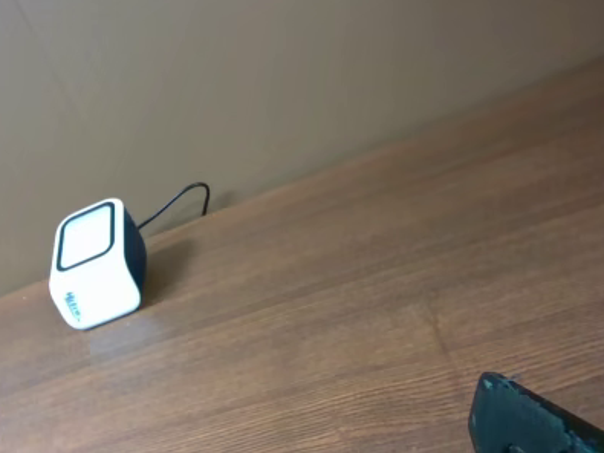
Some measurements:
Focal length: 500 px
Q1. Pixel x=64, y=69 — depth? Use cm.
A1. 55.3 centimeters

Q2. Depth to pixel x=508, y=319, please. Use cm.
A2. 33.2 centimeters

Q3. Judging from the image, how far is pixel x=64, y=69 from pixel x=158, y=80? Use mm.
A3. 112 millimeters

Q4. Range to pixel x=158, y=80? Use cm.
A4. 57.4 centimeters

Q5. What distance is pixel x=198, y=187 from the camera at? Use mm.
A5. 646 millimeters

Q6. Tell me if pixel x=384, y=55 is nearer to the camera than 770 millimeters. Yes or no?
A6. Yes

